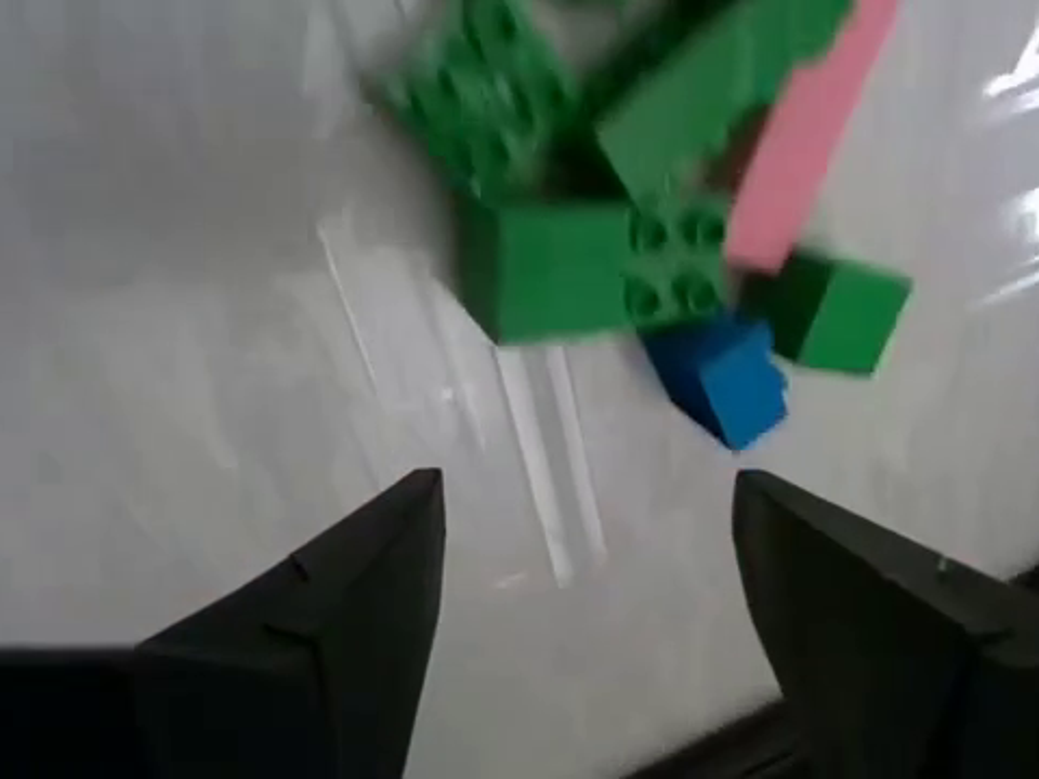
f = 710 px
### Give me a length estimate for the plain-faced green block at 830,304. Tell me briefly.
around 41 mm

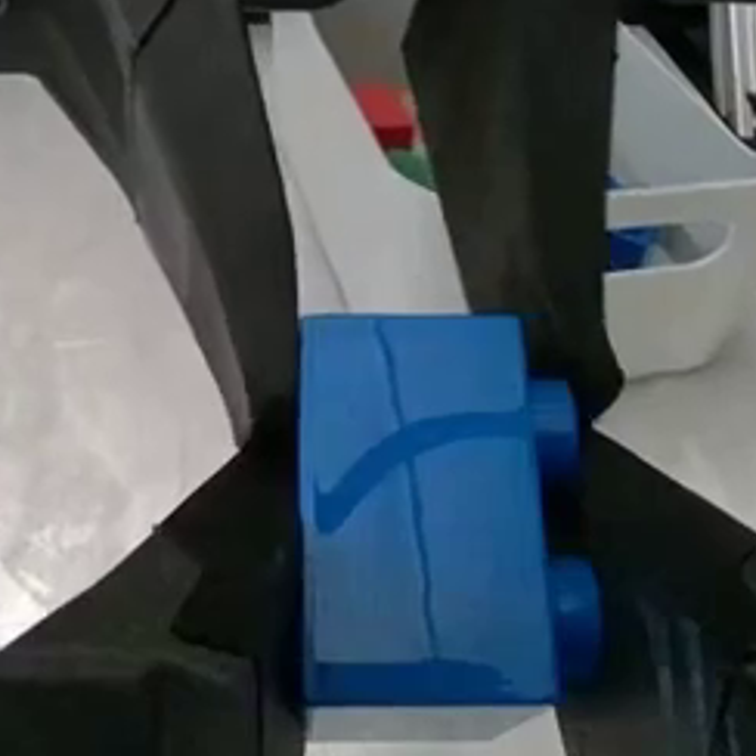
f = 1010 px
### Give me a length estimate for the small blue block at 429,621. Tell me briefly.
around 32 mm

